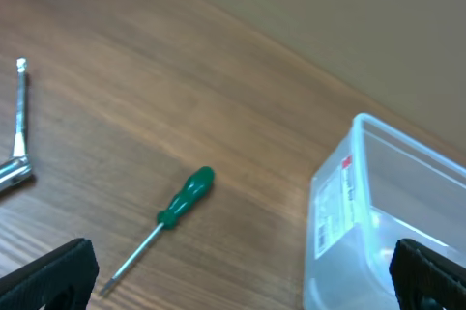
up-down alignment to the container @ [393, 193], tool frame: down: 14.6 centimeters
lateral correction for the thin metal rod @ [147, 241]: left
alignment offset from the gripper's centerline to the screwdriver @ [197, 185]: left: 4.3 centimeters, then down: 8.5 centimeters
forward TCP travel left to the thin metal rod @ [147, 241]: 10.8 centimeters
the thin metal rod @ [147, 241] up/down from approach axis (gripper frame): down: 9.9 centimeters
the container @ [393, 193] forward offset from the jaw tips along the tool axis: 23.8 centimeters
